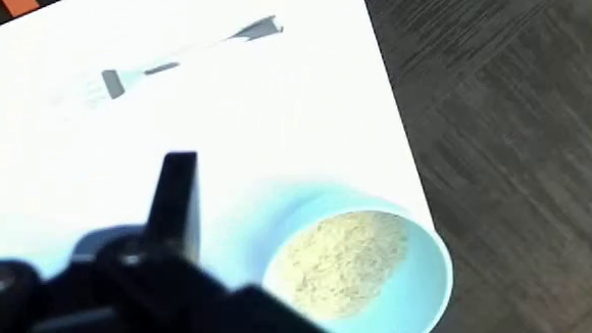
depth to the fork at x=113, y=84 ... 55.3cm.
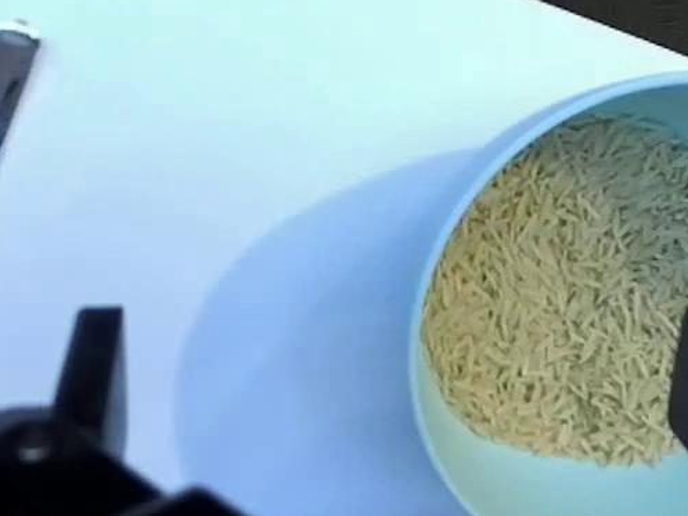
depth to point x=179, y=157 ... 33.5cm.
